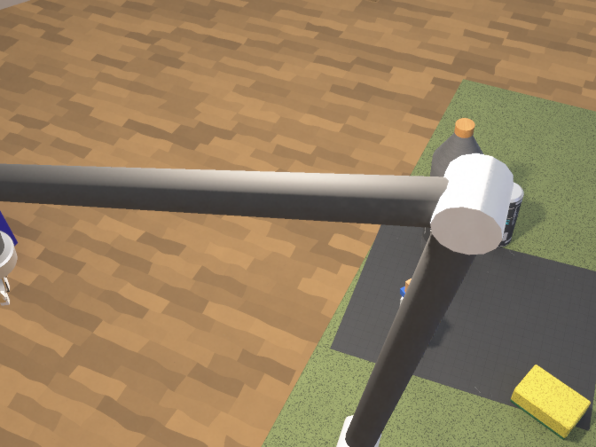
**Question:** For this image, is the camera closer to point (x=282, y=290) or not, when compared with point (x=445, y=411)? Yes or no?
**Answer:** No

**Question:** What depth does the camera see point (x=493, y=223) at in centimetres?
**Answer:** The distance between the camera and point (x=493, y=223) comes out to 52.2 centimetres.

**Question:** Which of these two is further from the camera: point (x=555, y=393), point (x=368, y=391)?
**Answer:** Of the pair point (x=555, y=393) and point (x=368, y=391), the one farther out is point (x=555, y=393).

